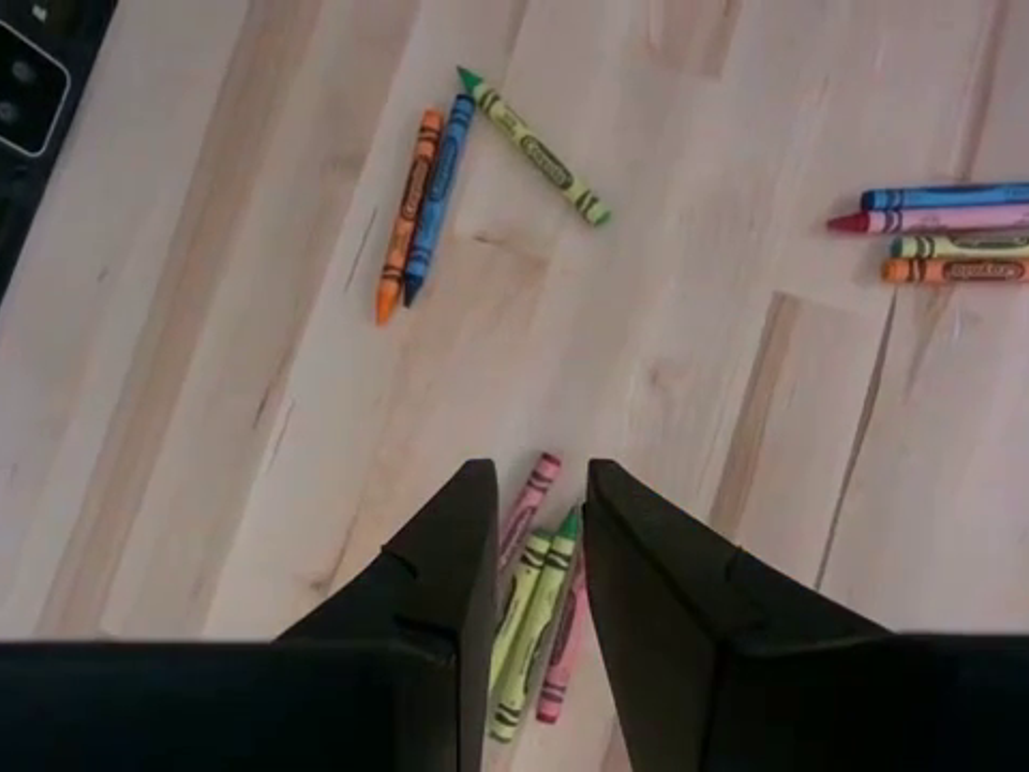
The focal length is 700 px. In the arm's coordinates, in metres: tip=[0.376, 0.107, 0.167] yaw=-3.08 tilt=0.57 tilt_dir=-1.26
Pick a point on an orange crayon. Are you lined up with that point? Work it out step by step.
Orange crayon: at (1027, 269)
Spot straight below the gripper: (580, 510)
Gap right in the image ≈ 0.169 m
Gap up in the image ≈ 0.087 m
Image right, in the arm's axes = (cos(yaw), sin(yaw)) = (cos(-3.08), sin(-3.08)) = (-0.998, -0.062)
Image up, in the arm's axes = (-sin(yaw), cos(yaw)) = (0.062, -0.998)
Move = gap right × image right + gap up × image up = 0.169 × (-0.998, -0.062) + 0.087 × (0.062, -0.998) = (-0.163, -0.097) m
New position = tip + move = (0.376, 0.107) + (-0.163, -0.097) = (0.213, 0.010) m
Length of the move = √((-0.163)² + (-0.097)²) = 0.190 m
Lined up (within 0.02 m)? 0.190 ≥ 0.02, so no
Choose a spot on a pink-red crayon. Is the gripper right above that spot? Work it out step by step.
Pink-red crayon: at (1021, 215)
Spot straight below the gripper: (580, 510)
Gap right in the image ≈ 0.168 m
Gap up in the image ≈ 0.108 m
Image right, in the arm's axes = (cos(yaw), sin(yaw)) = (cos(-3.08), sin(-3.08)) = (-0.998, -0.062)
Image up, in the arm's axes = (-sin(yaw), cos(yaw)) = (0.062, -0.998)
Move = gap right × image right + gap up × image up = 0.168 × (-0.998, -0.062) + 0.108 × (0.062, -0.998) = (-0.161, -0.118) m
New position = tip + move = (0.376, 0.107) + (-0.161, -0.118) = (0.215, -0.011) m
Length of the move = √((-0.161)² + (-0.118)²) = 0.200 m
Lined up (within 0.02 m)? 0.200 ≥ 0.02, so no
